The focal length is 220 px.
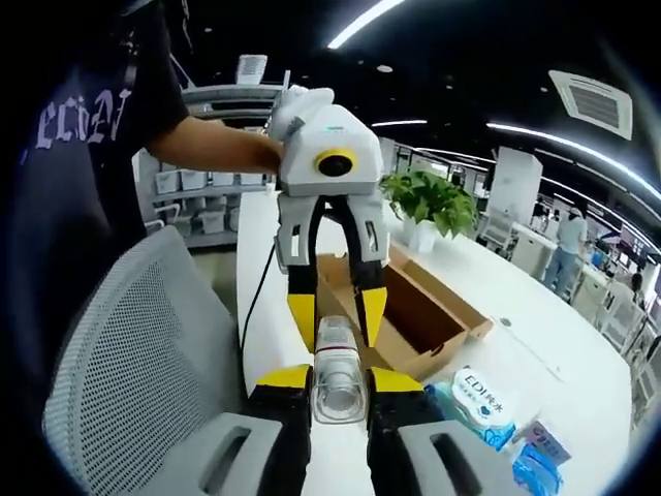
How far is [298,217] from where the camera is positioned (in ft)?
0.552

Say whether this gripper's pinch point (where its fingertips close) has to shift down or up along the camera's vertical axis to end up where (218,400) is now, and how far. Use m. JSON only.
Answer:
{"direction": "down", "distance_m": 0.110}

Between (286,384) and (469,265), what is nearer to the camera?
(286,384)

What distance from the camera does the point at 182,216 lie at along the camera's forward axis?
1.860 meters

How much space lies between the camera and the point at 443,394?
0.217 metres

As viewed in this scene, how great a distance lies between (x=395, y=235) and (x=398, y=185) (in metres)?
0.248

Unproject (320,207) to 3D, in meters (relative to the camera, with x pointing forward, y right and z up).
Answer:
(0.179, -0.017, 0.050)

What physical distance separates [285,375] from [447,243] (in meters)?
1.050

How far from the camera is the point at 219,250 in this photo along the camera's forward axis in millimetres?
2245

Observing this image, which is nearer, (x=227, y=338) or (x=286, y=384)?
(x=286, y=384)

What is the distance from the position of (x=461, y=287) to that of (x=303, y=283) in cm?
58.2

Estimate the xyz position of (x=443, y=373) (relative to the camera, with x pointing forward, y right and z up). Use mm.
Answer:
(310, 174, -182)

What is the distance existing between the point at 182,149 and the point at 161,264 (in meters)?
0.155

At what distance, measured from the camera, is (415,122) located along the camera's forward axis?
4278 millimetres

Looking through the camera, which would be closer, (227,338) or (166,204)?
(227,338)

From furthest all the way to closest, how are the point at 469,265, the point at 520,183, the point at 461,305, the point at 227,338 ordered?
the point at 520,183, the point at 469,265, the point at 461,305, the point at 227,338

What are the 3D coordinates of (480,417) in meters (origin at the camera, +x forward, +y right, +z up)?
(0.168, 0.162, -0.176)

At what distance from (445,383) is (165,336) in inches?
13.21

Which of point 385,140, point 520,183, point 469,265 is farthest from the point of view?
point 385,140

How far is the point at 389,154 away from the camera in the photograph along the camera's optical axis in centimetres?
550.5

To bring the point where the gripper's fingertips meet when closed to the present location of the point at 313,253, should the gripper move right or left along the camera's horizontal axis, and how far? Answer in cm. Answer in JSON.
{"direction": "left", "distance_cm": 3.4}

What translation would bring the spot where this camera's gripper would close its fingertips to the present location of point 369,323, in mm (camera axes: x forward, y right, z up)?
(35, 10, 11)

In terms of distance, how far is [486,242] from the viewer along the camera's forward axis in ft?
9.803

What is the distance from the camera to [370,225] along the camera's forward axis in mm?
173

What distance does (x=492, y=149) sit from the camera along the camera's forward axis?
3.977 m

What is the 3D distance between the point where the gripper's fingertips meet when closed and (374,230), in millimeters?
97

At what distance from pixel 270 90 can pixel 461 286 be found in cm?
239.5
